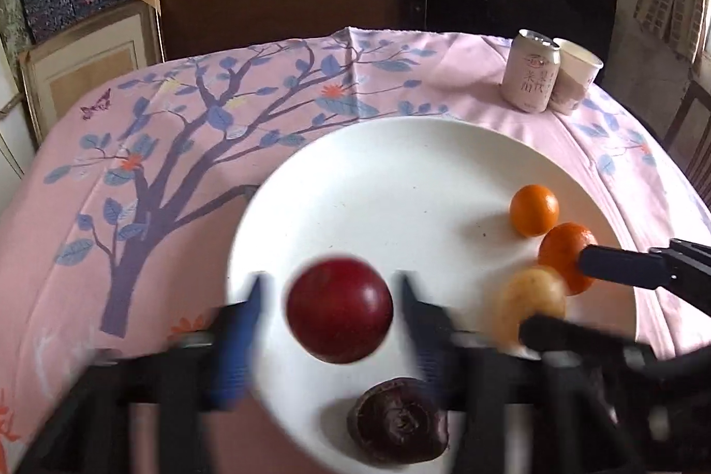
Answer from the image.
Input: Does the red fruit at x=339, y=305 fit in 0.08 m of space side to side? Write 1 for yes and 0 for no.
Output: 1
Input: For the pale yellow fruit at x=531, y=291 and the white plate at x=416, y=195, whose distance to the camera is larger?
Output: the white plate
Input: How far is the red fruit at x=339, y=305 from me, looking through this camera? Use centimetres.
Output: 9.6 cm
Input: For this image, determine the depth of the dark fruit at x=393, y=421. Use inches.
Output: 4.2 in
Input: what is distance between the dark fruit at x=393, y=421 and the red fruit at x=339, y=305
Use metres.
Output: 0.064 m
